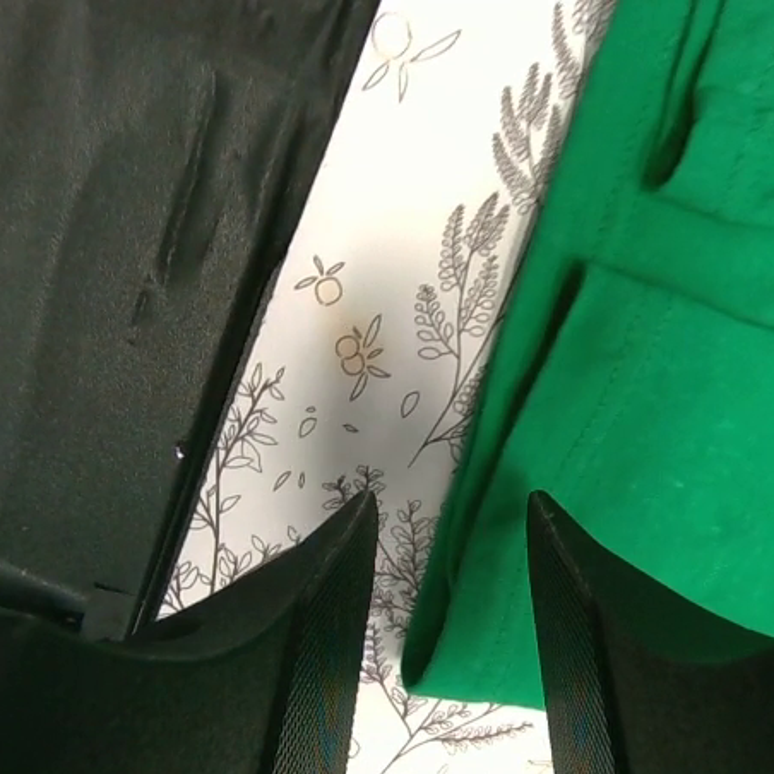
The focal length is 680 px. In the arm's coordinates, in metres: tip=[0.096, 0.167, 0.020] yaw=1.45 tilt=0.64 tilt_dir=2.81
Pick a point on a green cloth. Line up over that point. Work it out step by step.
Green cloth: pixel (747, 372)
Spot straight below the gripper: (444, 490)
Error right in the image ≈ 0.070 m
Error up in the image ≈ 0.027 m
Image right, in the arm's axes = (cos(yaw), sin(yaw)) = (cos(1.45), sin(1.45)) = (0.121, 0.993)
Image up, in the arm's axes = (-sin(yaw), cos(yaw)) = (-0.993, 0.121)
Move = error right × image right + error up × image up = 0.070 × (0.121, 0.993) + 0.027 × (-0.993, 0.121) = (-0.018, 0.073) m
Target = tip + move = (0.096, 0.167) + (-0.018, 0.073) = (0.078, 0.240) m
Length of the move = √((-0.018)² + 0.073²) = 0.075 m
Lined up already (within 0.02 m)? 0.075 ≥ 0.02, so no
